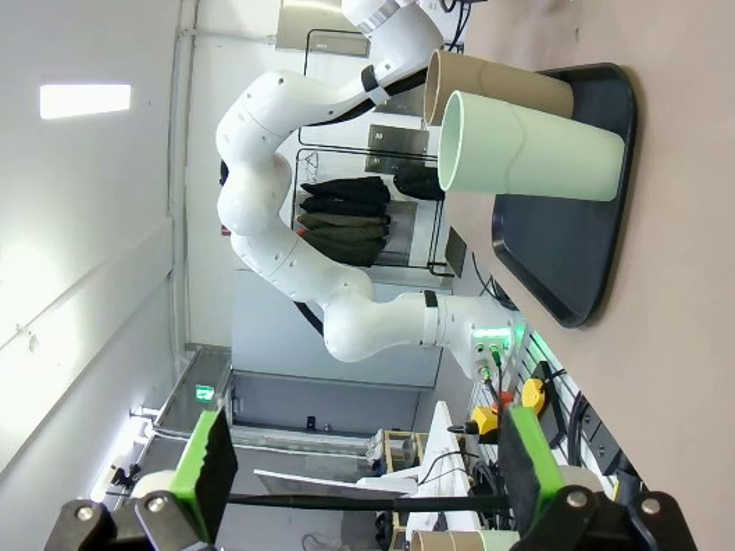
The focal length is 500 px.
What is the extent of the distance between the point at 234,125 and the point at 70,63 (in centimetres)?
243.7

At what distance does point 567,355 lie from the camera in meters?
0.494

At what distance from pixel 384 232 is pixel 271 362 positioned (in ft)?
5.971

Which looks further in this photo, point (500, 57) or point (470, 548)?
point (500, 57)

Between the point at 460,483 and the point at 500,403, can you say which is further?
the point at 460,483

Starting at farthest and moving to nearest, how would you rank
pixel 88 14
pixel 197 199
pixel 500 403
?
pixel 197 199 > pixel 88 14 > pixel 500 403

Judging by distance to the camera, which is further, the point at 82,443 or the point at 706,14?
the point at 82,443

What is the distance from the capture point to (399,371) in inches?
196.12

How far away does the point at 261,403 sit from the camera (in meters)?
4.912

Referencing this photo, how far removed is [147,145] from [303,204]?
140.0cm

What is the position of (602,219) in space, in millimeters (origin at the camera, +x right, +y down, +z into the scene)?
(223, -53, 442)

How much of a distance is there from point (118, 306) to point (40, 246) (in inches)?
44.84

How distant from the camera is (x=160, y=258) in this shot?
4.222 metres

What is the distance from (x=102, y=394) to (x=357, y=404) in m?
2.549

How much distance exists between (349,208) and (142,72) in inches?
79.61

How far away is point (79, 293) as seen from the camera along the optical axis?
2771mm

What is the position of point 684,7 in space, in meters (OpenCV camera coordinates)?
(0.250, -0.211, 0.301)

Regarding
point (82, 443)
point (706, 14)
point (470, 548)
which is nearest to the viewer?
point (706, 14)

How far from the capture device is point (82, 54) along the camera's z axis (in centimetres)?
247.9

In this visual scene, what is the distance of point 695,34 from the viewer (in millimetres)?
291

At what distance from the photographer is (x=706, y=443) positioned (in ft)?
0.879

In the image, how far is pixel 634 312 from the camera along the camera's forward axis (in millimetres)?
382

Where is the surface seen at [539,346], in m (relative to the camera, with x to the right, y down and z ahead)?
(0.319, 0.130, 0.889)
